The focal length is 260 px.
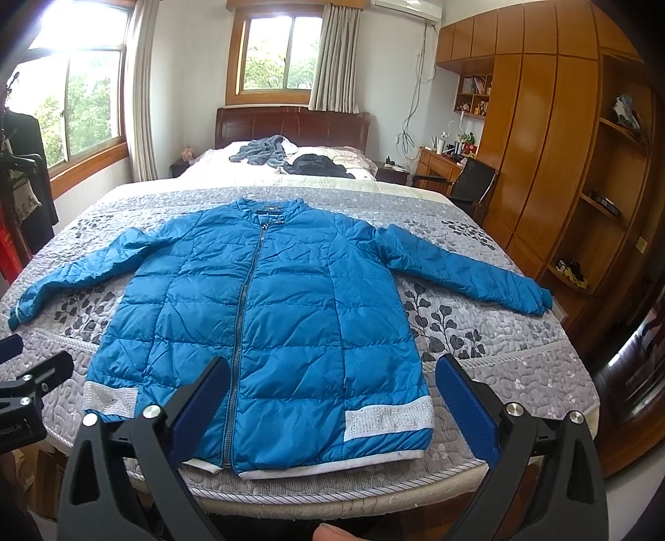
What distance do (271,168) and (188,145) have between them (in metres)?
1.76

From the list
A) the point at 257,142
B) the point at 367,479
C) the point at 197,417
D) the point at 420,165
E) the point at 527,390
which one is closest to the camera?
the point at 197,417

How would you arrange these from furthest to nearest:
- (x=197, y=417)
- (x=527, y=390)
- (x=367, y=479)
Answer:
(x=527, y=390) > (x=367, y=479) > (x=197, y=417)

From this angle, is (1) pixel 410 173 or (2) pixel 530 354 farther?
(1) pixel 410 173

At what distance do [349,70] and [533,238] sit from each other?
2587mm

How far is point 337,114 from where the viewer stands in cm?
252.2

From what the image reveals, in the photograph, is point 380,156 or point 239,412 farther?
point 380,156

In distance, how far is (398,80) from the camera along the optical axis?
7.656 ft

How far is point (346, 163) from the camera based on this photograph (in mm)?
2280

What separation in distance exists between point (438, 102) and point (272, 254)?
3.51m

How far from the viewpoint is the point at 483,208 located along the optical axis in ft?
5.56

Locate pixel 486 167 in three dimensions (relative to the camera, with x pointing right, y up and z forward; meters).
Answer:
(1.226, 0.949, 1.614)

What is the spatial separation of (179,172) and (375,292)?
319.2 centimetres

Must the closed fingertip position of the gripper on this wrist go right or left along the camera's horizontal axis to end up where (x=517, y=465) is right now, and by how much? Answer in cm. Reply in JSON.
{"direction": "right", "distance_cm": 5.3}

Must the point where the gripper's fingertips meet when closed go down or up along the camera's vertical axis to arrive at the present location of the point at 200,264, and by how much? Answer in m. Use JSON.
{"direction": "up", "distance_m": 0.072}

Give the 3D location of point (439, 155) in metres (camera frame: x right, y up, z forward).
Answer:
(1.232, 1.523, 2.512)

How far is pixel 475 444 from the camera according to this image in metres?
0.08

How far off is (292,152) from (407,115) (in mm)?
1611

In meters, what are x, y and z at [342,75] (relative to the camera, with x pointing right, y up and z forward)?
(0.099, 2.397, 2.188)

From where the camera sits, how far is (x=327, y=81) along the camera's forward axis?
2.22m

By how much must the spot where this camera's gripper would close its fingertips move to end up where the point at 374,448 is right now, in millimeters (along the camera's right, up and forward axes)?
(39, -127, 86)

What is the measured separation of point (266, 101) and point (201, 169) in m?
1.37

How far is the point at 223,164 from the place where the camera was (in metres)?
2.09

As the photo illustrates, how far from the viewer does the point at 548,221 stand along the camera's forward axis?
3.700 feet

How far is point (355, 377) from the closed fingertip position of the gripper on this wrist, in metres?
0.17

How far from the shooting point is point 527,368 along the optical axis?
0.32 meters

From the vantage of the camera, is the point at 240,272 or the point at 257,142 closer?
the point at 240,272
